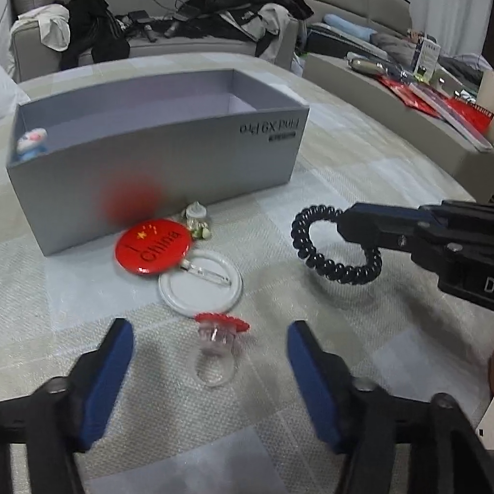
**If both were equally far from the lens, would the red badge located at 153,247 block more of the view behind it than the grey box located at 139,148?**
no

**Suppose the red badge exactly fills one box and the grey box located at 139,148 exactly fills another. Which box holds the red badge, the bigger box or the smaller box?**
the smaller box

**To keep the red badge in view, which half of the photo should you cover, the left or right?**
right

